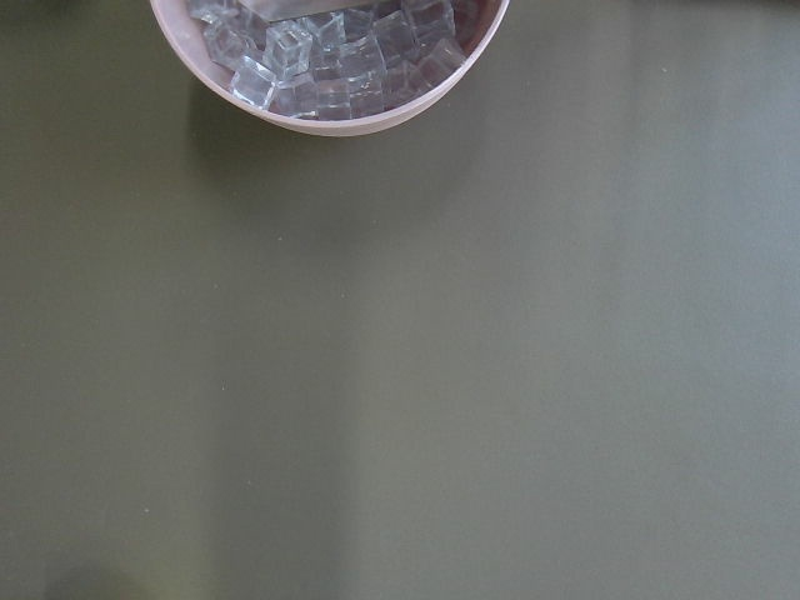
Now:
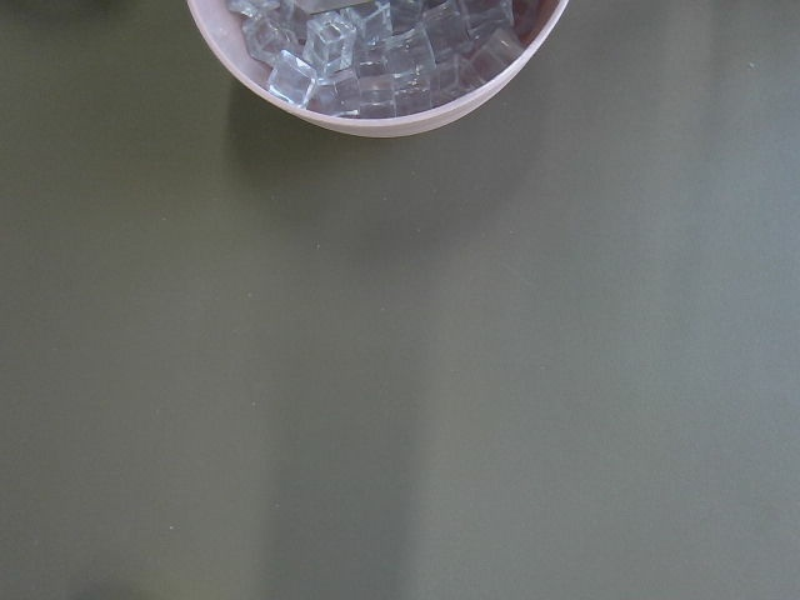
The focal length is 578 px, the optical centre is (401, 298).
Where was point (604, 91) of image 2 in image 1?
[537, 94]
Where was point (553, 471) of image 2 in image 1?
[501, 437]
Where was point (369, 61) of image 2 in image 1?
[325, 66]
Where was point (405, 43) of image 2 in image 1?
[358, 50]
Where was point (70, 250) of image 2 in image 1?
[34, 247]
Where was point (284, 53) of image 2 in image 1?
[245, 58]
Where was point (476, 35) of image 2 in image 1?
[423, 43]
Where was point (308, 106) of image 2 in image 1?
[268, 108]
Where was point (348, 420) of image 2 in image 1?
[313, 400]
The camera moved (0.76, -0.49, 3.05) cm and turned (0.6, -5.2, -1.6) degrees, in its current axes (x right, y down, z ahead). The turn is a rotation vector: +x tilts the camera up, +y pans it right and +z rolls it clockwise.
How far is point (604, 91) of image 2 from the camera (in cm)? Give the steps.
Match in image 1: (537, 94)
Lens distortion: small
With the camera's turn undone = (537, 94) rotated by (-0.6, 5.2, 1.6) degrees = (599, 100)
Disparity in y = 100 - 91 = 9 px, too small to triangulate
Estimated depth ≈ 35.6 cm
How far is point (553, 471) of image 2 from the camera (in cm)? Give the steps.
Match in image 1: (501, 437)
Lens distortion: small
With the camera's turn undone = (501, 437) rotated by (-0.6, 5.2, 1.6) degrees = (552, 450)
Disparity in y = 450 - 471 = -21 px
Pixels from centre = 450 - 298 = 152 px
Depth = (focal length × move down - pixels from centre × move ahead) / disparity = (578 × (-0.49) - 152 × 3.05) / (-21) = (-283.22 - 463.6) / (-21) = -746.82 / (-21) = 35.6 cm
